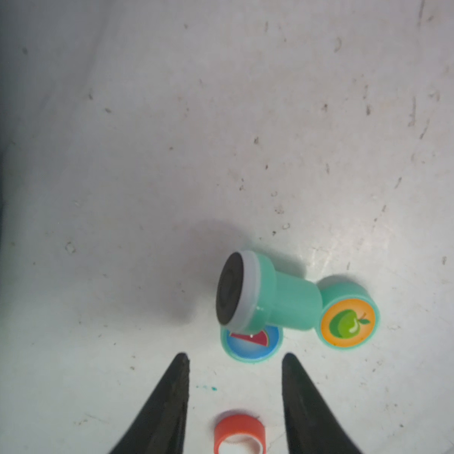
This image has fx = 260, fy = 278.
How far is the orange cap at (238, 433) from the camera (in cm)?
12.7
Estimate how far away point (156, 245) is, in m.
0.10
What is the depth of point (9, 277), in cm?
10.2
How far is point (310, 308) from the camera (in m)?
0.09
